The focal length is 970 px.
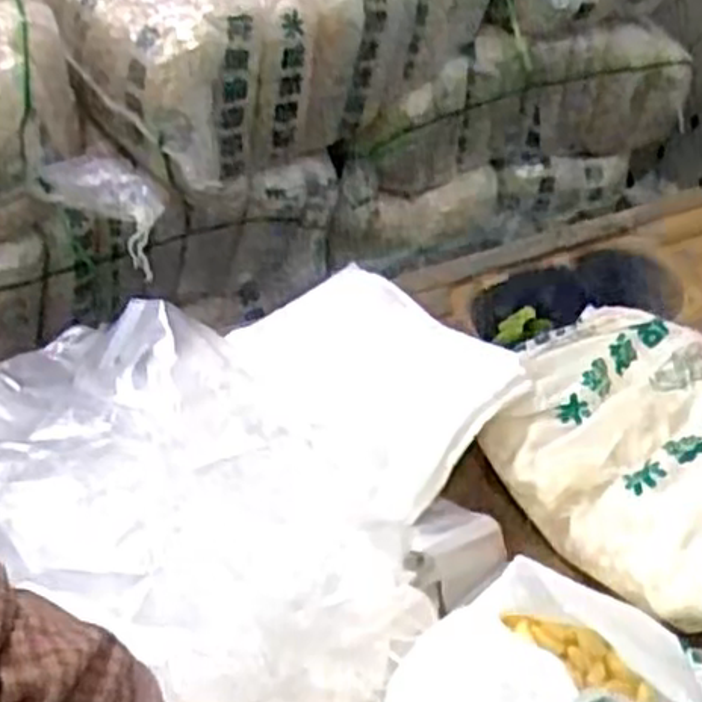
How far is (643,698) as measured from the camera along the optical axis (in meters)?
0.46

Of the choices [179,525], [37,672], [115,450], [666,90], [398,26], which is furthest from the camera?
[666,90]

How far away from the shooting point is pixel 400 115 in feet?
3.90

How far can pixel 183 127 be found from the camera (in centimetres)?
97.7

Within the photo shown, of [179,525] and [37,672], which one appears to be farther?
[179,525]

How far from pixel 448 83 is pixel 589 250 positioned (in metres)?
0.38

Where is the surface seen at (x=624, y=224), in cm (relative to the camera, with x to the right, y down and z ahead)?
(27.5, -12.8, 98.0)

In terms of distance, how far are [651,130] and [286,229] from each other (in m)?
0.59

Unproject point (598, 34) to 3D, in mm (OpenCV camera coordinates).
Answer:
(341, -436, 1321)

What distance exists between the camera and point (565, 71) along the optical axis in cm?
133.0

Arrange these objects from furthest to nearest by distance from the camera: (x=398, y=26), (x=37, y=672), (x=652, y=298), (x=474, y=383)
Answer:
(x=398, y=26)
(x=652, y=298)
(x=474, y=383)
(x=37, y=672)

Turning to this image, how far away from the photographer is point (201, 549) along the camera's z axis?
579mm

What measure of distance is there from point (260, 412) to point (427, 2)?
2.080ft

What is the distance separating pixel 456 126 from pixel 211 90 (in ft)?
1.44

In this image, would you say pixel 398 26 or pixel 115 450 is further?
pixel 398 26

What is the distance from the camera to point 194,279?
3.889ft

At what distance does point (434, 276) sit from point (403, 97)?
31.9 centimetres

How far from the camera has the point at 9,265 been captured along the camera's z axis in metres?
1.00

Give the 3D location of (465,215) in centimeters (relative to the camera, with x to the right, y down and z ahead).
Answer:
(16.4, -19.4, 138.7)

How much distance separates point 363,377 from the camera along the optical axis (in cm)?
76.3

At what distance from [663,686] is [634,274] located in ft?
1.78

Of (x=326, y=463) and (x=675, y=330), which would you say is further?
(x=675, y=330)

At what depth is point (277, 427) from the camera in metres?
0.68
